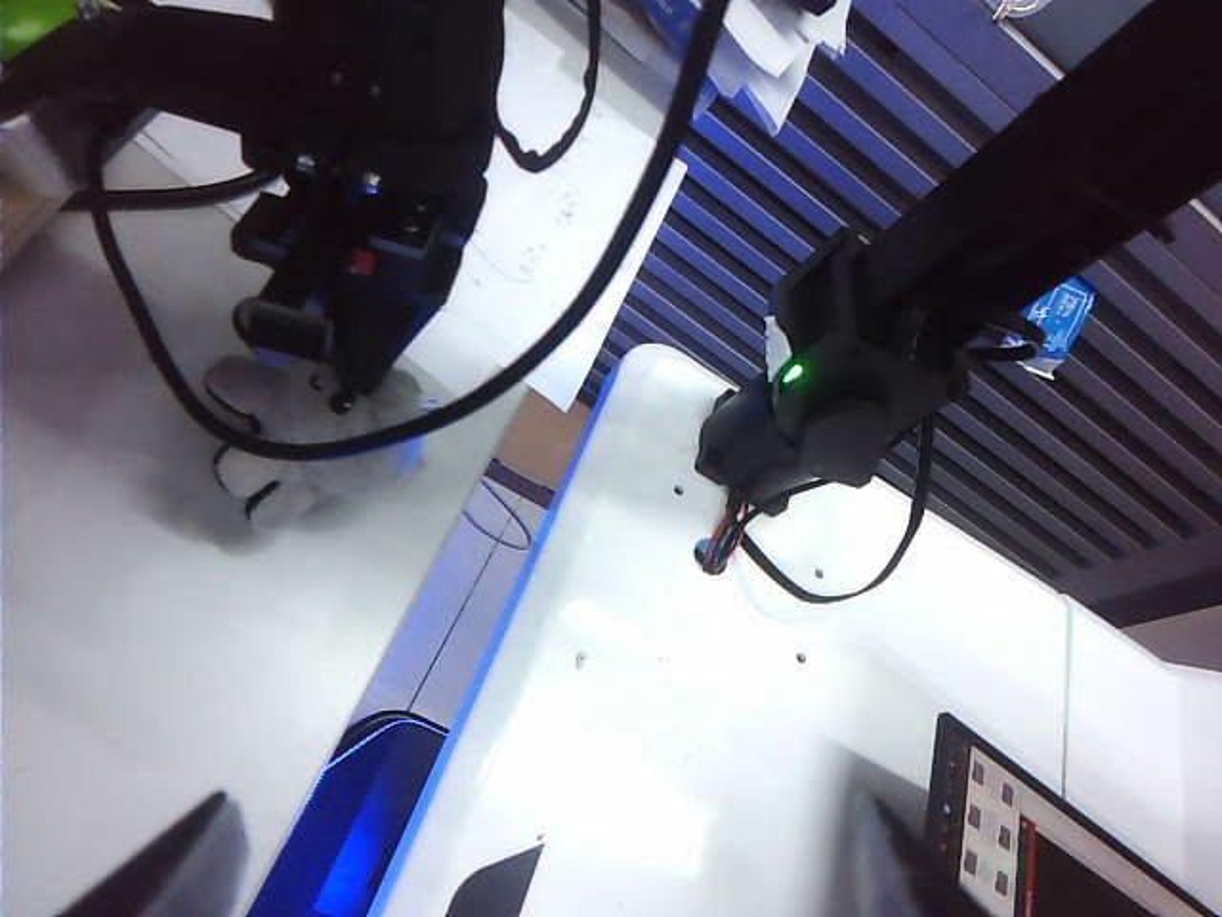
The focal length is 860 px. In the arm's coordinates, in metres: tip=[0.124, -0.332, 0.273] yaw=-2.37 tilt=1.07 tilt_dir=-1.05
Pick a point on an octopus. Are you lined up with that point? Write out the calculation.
Octopus: at (306, 470)
Where the gripper would land, going straight down: (277, 894)
Offset right in the picture ≈ -0.024 m (measured parallel to the ground, though from here the point appears right of the landing spot)
Offset up in the picture ≈ 0.136 m
Picture right, in the arm's axes = (cos(yaw), sin(yaw)) = (cos(-2.37), sin(-2.37)) = (-0.717, -0.697)
Picture up, in the arm's axes = (-sin(yaw), cos(yaw)) = (0.697, -0.717)
Move = offset right × picture right + offset up × picture up = -0.024 × (-0.717, -0.697) + 0.136 × (0.697, -0.717) = (0.112, -0.081) m
Target = tip + move = (0.124, -0.332) + (0.112, -0.081) = (0.236, -0.413) m
Distance to move = √(0.112² + (-0.081)²) = 0.138 m
Lined up (within 0.02 m)? 0.138 ≥ 0.02, so no
